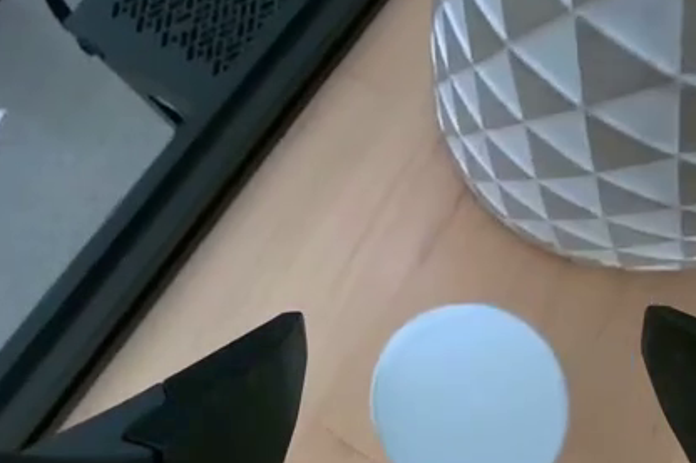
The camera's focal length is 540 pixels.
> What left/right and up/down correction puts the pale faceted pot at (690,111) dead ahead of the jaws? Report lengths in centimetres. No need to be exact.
Just 3 cm to the right and 5 cm up.
